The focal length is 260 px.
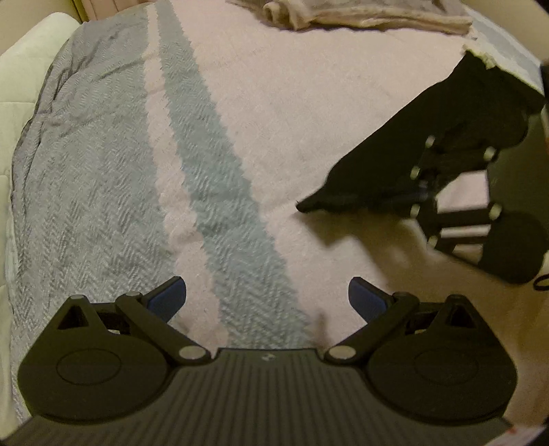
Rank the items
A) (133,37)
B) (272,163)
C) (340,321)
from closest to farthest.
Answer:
(340,321) → (272,163) → (133,37)

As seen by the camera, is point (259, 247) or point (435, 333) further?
point (259, 247)

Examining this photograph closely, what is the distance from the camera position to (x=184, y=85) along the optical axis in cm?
33.6

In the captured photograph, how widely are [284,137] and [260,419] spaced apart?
27.1cm

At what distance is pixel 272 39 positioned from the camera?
40.2 centimetres

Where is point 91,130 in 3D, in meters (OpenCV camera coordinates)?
(-0.285, -0.156, 0.303)

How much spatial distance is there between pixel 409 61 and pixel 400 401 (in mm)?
545

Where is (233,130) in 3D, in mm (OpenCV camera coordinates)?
(-48, -116, 283)

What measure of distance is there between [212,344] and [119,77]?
49.9 cm

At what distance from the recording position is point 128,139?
29.0cm

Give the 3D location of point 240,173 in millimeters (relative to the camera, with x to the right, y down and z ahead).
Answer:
(-33, -57, 254)

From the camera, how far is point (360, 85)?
319 mm

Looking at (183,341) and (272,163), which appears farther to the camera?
(272,163)

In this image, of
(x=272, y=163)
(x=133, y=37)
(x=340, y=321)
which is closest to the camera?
(x=340, y=321)

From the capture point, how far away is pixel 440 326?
0.224 feet

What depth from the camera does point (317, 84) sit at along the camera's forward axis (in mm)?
321

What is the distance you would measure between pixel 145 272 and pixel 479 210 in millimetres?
267

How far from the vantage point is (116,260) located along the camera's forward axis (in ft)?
0.726

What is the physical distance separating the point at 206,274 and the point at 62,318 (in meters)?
0.144

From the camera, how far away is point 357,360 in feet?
0.206

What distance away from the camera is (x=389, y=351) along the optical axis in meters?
0.062

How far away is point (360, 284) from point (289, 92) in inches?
11.21

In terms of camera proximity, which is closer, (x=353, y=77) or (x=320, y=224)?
(x=320, y=224)
